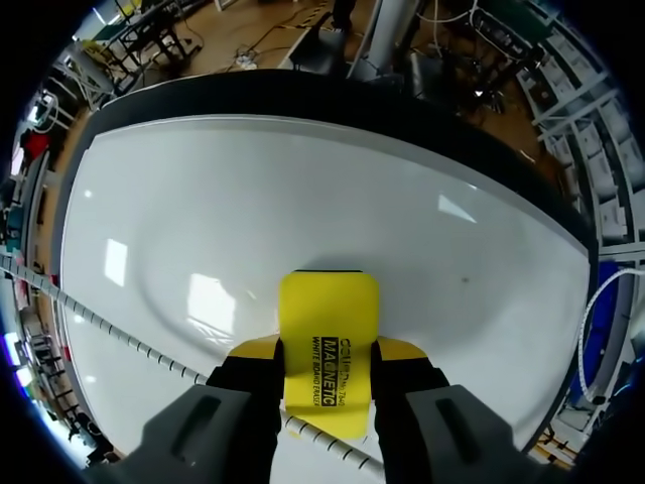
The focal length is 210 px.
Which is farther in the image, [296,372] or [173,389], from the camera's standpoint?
[173,389]

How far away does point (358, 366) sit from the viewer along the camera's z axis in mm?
89

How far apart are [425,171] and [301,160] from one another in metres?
0.090

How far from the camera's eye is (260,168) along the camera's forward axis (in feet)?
0.440

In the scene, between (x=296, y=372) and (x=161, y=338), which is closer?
(x=296, y=372)

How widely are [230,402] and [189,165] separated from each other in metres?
0.161

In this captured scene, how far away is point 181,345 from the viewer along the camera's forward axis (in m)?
0.122

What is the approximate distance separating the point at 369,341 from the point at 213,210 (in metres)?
0.127

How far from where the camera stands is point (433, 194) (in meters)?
0.138

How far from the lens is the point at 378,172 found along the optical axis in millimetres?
137

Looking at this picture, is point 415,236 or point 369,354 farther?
point 415,236

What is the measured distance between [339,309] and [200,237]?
106 millimetres

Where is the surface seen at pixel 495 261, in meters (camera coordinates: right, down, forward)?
(0.140, 0.012, 0.136)

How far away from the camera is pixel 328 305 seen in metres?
0.095

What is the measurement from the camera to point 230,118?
0.136 metres

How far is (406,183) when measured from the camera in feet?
0.450

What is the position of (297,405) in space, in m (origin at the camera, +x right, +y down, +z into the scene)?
(-0.015, 0.082, 0.086)

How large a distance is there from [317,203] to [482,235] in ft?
0.431

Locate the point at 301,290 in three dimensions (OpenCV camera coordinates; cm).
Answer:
(-1.2, 2.0, 9.6)

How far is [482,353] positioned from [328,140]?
21.5 cm

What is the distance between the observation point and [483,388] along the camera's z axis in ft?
0.420
